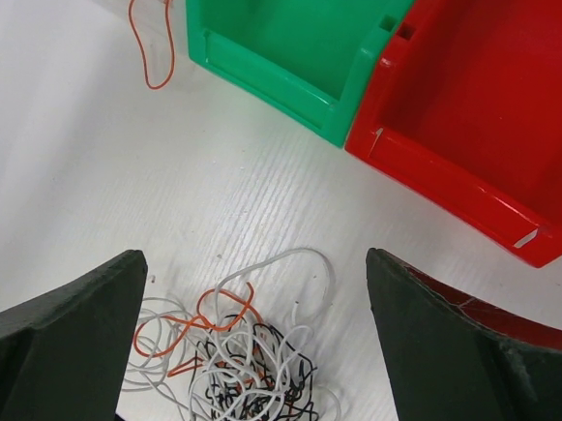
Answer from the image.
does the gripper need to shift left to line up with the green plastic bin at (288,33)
nope
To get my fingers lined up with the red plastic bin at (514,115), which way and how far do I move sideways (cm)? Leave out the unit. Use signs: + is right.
15.1
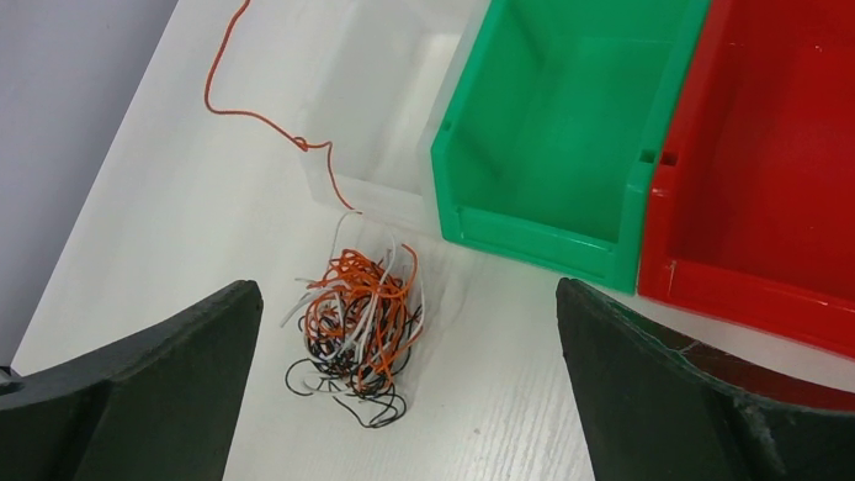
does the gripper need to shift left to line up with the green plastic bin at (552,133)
nope
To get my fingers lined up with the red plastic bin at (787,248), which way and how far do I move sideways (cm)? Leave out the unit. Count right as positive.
19.5
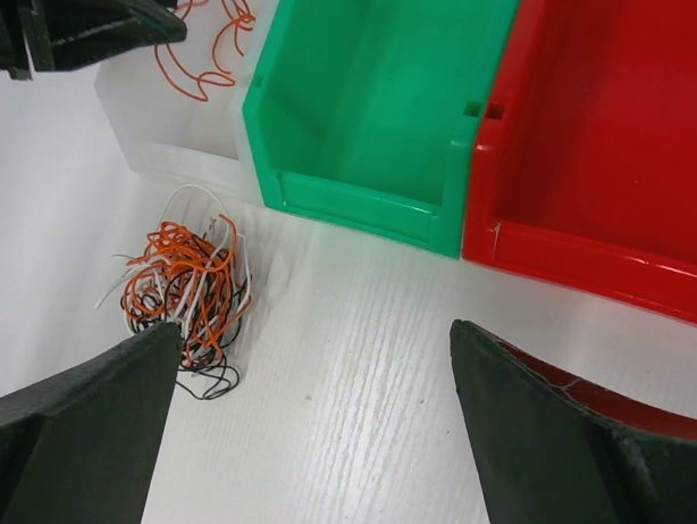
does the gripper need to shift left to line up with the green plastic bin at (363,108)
nope
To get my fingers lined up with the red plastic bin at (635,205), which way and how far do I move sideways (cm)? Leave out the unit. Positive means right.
15.9
